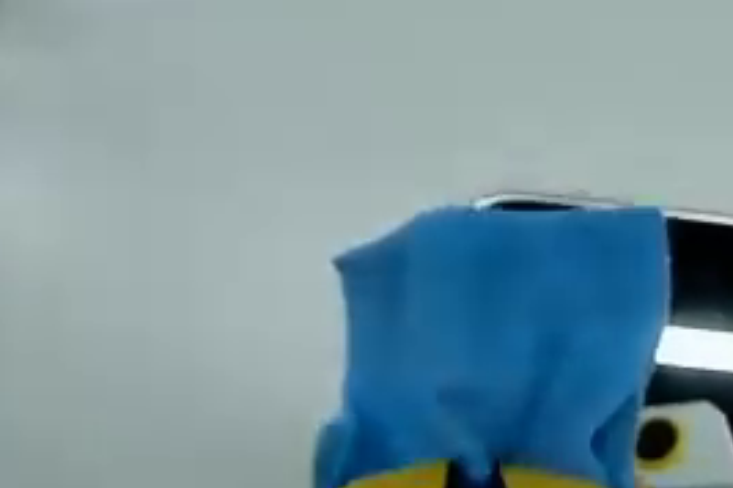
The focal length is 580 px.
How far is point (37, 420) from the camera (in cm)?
20.2
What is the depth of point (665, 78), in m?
0.164
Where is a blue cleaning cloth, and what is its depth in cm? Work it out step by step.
Location: (503, 330)
Opposite edges: (347, 353), (652, 353)
Size in the image = 652 − 347 = 305 px
Real size ≈ 6.5 cm
Distance = focal length × real size / size in the image = 580 × 6.5 / 305 = 12.4 cm
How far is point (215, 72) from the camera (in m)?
0.240
